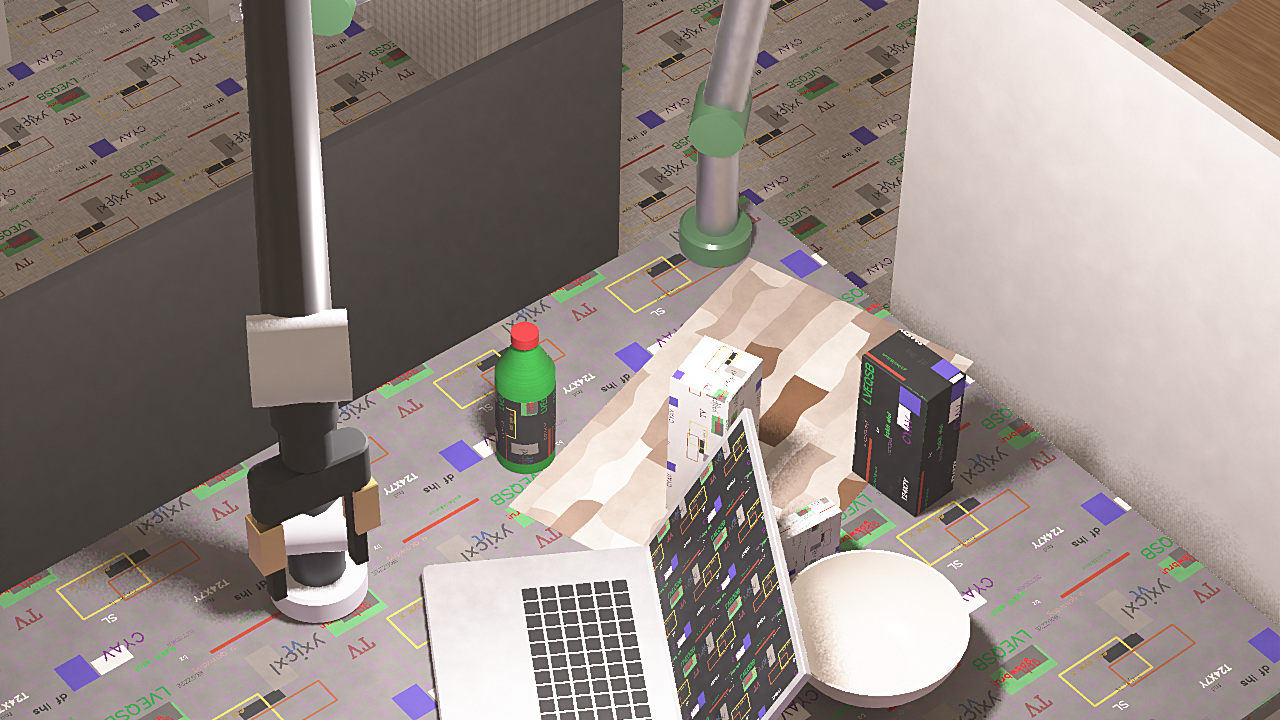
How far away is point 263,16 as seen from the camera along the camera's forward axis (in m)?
3.06

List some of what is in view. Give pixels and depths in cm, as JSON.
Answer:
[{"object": "bowl", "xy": [879, 627], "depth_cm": 358.8}, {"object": "box", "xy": [908, 422], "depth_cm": 362.7}]

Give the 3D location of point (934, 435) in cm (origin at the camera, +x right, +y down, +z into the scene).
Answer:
(31.1, 8.0, 363.6)

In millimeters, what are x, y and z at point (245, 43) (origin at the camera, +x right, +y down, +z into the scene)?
(-351, -282, 3069)

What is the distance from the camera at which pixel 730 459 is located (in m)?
3.53

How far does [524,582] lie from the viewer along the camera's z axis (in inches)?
142.35

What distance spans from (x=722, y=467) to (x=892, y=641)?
257 millimetres

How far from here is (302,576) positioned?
3.57 meters

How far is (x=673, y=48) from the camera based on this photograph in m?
5.37

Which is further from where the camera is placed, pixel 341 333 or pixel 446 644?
pixel 446 644

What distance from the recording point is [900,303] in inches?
175.37

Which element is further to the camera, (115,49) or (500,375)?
(115,49)

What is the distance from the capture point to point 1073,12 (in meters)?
3.90

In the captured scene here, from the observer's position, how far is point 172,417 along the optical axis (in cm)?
400.5

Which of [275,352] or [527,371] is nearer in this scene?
[275,352]

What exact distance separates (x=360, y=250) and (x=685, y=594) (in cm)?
73.8

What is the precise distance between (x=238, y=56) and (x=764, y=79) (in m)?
0.82

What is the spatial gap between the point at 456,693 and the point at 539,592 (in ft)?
0.53
